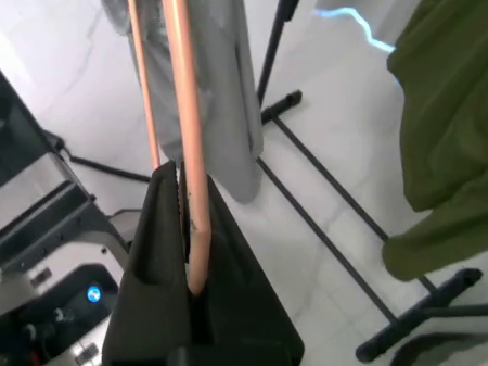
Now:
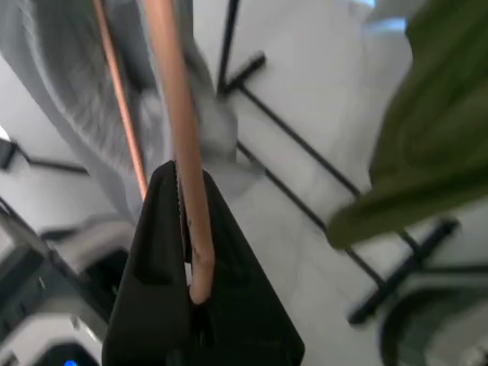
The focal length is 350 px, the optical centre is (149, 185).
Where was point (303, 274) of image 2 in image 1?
[315, 301]
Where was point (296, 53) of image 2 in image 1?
[331, 95]
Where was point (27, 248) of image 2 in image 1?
[74, 184]
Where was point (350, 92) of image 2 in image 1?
[381, 136]
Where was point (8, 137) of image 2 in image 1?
[56, 135]
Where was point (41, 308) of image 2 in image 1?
[77, 239]
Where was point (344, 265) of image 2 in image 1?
[359, 300]
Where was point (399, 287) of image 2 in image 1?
[415, 328]
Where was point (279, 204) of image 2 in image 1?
[299, 231]
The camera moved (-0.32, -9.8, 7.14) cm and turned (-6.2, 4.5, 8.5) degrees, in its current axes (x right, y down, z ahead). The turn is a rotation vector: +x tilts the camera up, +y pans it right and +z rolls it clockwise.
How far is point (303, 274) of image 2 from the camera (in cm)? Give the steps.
Same point in image 1: (315, 301)
Lens distortion: small
With the camera's turn undone = (315, 301) rotated by (6.2, -4.5, -8.5) degrees = (290, 235)
Disparity in y = 235 - 274 = -39 px
Pixels from centre = 235 - 185 = 50 px
Depth = (focal length · move down - pixels from centre · move ahead) / disparity = (350 · (-9.8) - 50 · 7.14) / (-39) = (-3430 - 357) / (-39) = -3787 / (-39) = 97.1 cm
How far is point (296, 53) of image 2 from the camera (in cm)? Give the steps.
Same point in image 1: (331, 95)
Lens distortion: small
With the camera's turn undone = (331, 95) rotated by (6.2, -4.5, -8.5) degrees = (286, 33)
Disparity in y = 33 - 53 = -20 px
Pixels from centre = 33 - 185 = -152 px
Depth = (focal length · move down - pixels from centre · move ahead) / disparity = (350 · (-9.8) - (-152) · 7.14) / (-20) = (-3430 - (-1085.28)) / (-20) = -2344.72 / (-20) = 117.2 cm
